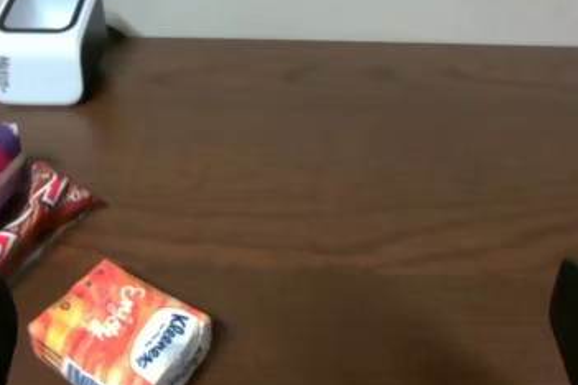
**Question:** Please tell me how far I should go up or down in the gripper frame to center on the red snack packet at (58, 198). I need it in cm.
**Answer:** 10.8 centimeters down

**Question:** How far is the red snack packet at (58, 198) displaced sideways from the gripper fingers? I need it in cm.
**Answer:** 13.3 centimeters left

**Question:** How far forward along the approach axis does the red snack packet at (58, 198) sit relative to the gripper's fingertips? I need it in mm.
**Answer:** 206 millimeters

